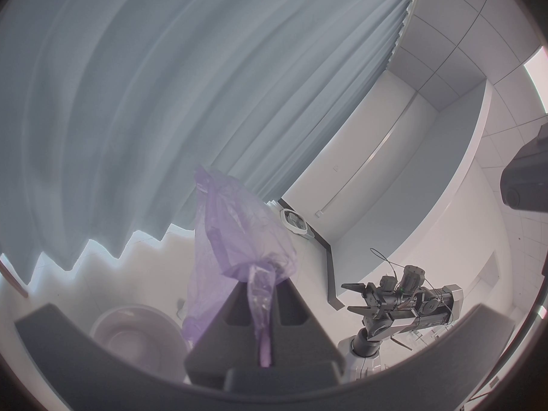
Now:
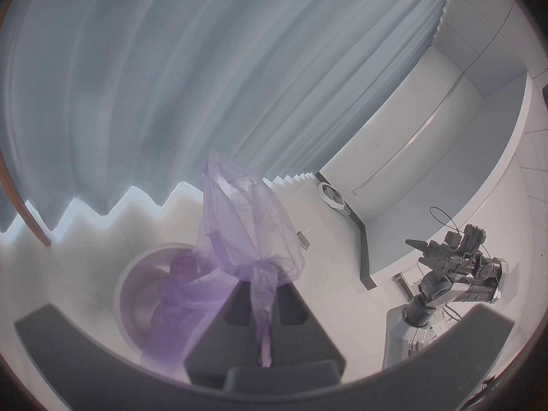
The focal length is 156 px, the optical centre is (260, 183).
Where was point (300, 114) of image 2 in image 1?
[247, 159]
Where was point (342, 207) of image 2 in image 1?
[305, 231]
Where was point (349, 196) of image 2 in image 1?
[312, 219]
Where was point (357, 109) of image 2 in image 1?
[310, 141]
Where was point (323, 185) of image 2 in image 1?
[286, 211]
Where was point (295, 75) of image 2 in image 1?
[232, 131]
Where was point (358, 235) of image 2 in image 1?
[325, 255]
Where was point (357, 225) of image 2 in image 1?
[323, 245]
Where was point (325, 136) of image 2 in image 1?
[280, 169]
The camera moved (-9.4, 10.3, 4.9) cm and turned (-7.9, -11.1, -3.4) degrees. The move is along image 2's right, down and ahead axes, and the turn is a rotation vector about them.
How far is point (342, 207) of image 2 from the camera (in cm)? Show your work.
In image 1: (305, 231)
Lens distortion: too large to triangulate
Depth by eye ≈ 172.7 cm
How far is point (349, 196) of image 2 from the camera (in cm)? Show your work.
In image 1: (312, 219)
Lens distortion: too large to triangulate
Depth by eye ≈ 200.4 cm
